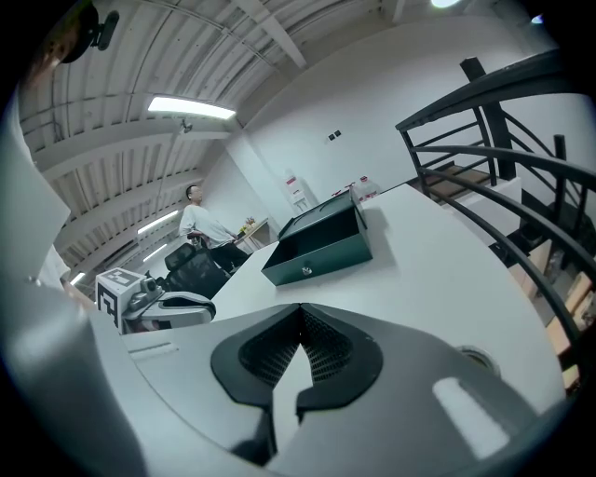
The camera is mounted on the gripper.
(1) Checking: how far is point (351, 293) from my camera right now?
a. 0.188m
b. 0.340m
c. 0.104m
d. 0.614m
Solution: a
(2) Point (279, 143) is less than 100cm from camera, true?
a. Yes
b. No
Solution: b
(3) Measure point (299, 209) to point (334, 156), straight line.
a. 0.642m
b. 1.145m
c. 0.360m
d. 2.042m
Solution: b
